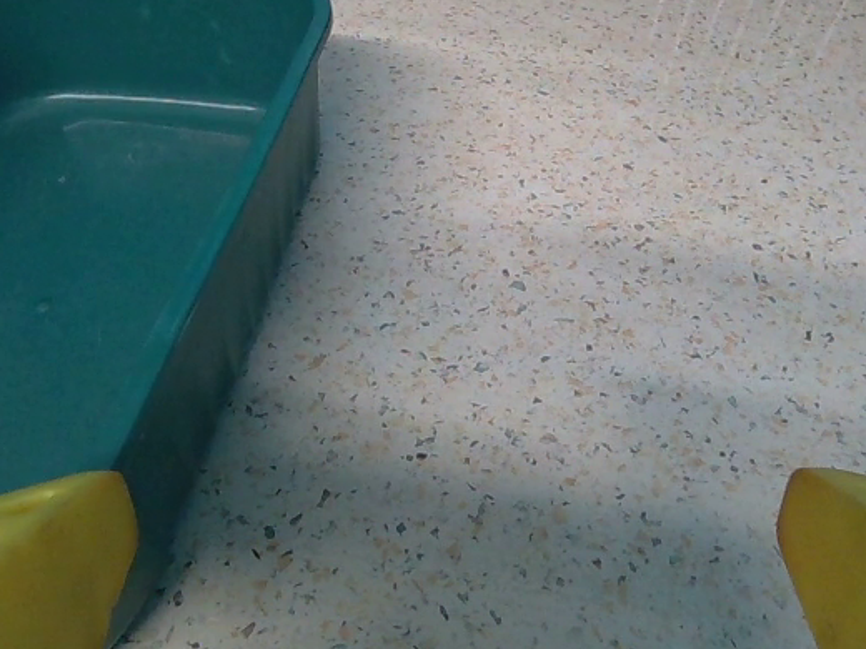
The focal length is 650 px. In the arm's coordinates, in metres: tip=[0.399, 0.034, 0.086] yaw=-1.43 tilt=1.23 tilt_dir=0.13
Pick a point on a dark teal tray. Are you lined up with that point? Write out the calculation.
Dark teal tray: at (115, 97)
Where the gripper would land if lowered vertically: (440, 646)
Offset right in the image ≈ -0.138 m
Offset up in the image ≈ 0.199 m
Image right, in the arm's axes = (cos(yaw), sin(yaw)) = (cos(-1.43), sin(-1.43)) = (0.140, -0.990)
Image up, in the arm's axes = (-sin(yaw), cos(yaw)) = (0.990, 0.140)
Move = offset right · image right + offset up · image up = -0.138 · (0.140, -0.990) + 0.199 · (0.990, 0.140) = (0.178, 0.164) m
New position = tip + move = (0.399, 0.034) + (0.178, 0.164) = (0.577, 0.198) m
Distance to move = √(0.178² + 0.164²) = 0.242 m
Lined up (within 0.02 m)? 0.242 ≥ 0.02, so no
